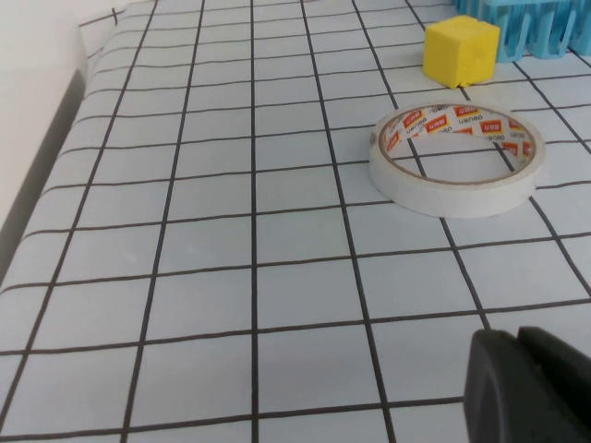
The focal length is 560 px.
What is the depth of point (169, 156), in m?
0.357
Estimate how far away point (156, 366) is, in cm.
23.0
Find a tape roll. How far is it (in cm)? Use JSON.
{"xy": [428, 196], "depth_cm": 28.5}
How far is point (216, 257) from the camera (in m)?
0.280
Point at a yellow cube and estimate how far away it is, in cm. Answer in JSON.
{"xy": [460, 43], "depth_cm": 37.0}
